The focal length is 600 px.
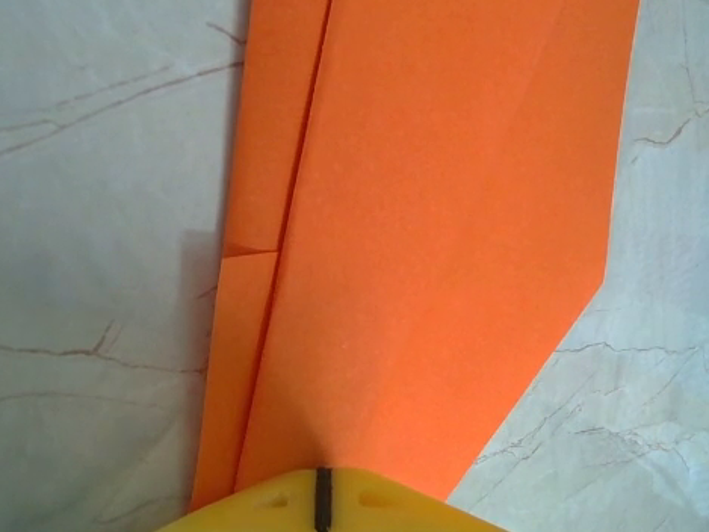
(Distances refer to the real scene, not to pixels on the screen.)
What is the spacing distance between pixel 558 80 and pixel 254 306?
7.4cm

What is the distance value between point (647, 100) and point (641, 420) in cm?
9.9

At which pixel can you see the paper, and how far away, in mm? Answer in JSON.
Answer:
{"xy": [448, 185], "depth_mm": 97}

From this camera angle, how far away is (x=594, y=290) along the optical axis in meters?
0.14

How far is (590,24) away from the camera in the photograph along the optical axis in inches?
4.59

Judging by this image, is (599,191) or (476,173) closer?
(476,173)

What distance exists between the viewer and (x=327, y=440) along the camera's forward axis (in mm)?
91

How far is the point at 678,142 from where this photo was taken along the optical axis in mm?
158

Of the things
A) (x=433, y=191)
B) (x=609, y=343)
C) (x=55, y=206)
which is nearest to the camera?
(x=55, y=206)

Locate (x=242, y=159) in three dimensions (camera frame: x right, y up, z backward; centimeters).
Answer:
(-1.4, 1.3, -7.1)

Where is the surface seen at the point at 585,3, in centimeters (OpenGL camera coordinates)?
(4.3, 4.9, -11.4)

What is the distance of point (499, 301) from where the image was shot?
114mm

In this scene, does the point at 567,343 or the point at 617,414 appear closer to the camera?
the point at 567,343

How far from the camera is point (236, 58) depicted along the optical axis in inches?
2.71

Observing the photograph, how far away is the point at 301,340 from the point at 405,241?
0.076 feet

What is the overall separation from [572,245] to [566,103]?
1.19 inches

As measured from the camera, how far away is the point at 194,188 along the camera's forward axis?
0.225 ft

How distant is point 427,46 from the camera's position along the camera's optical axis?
0.284 ft
